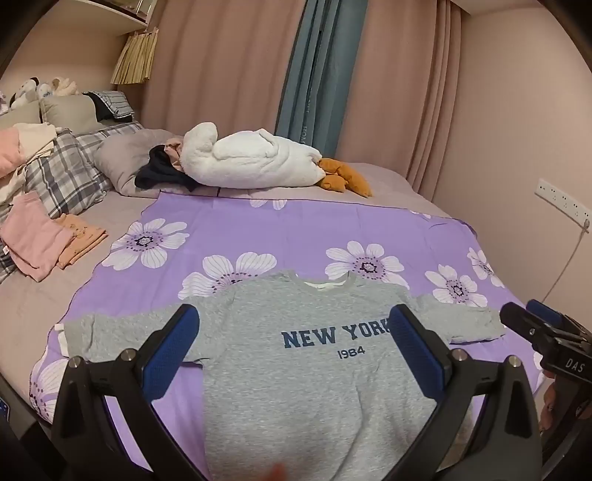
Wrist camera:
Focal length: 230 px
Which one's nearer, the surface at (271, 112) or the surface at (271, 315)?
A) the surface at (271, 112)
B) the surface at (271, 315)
B
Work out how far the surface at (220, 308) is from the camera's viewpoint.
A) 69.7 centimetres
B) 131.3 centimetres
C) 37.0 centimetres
C
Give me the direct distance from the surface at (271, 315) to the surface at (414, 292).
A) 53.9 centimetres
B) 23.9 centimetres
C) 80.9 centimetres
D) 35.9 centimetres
D
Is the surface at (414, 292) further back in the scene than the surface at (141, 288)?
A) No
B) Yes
B
